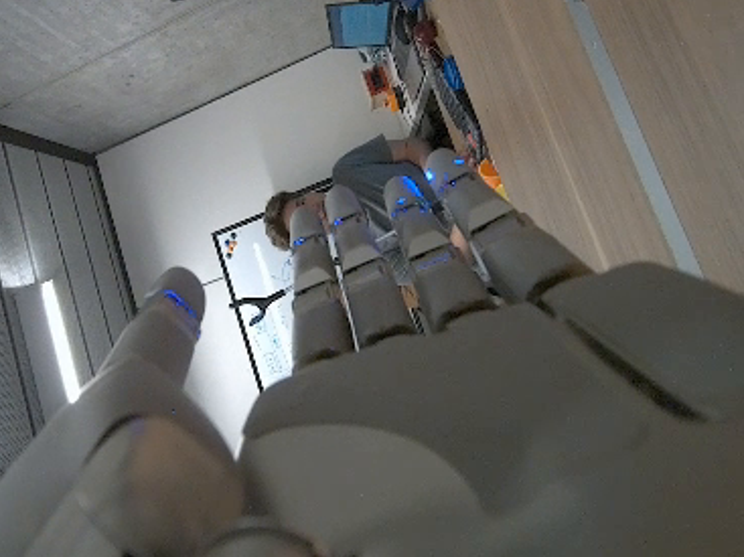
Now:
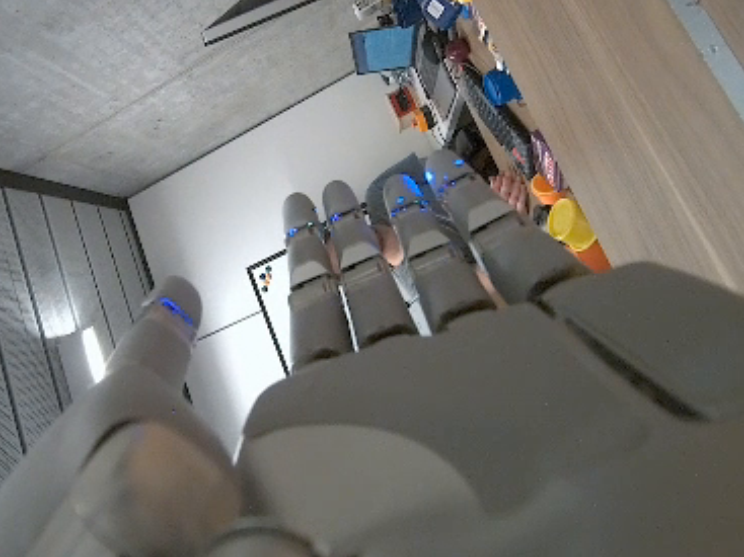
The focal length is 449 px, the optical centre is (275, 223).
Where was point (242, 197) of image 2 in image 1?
[213, 163]
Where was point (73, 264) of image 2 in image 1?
[36, 218]
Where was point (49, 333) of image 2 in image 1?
[7, 285]
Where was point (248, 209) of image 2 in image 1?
[220, 176]
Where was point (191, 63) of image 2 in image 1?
[166, 20]
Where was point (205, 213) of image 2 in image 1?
[175, 176]
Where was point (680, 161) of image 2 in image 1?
[571, 146]
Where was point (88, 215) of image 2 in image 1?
[54, 169]
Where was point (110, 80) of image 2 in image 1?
[80, 29]
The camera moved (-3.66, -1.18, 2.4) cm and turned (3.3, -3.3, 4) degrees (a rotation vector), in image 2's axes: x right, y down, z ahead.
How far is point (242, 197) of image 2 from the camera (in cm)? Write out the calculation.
Match in image 1: (213, 163)
Lens distortion: small
Without the rotation = (213, 163) rotated by (-3.3, 3.3, -4) degrees = (236, 193)
Disparity in x = 236 − 242 = -6 px, too small to triangulate
Depth by eye ≈ 266.5 cm
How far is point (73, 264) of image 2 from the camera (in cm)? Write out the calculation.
Match in image 1: (36, 218)
Lens distortion: small
Without the rotation = (36, 218) rotated by (-3.3, 3.3, -4) degrees = (69, 259)
Disparity in y = 259 − 264 = -5 px, too small to triangulate
Depth by eye ≈ 214.0 cm
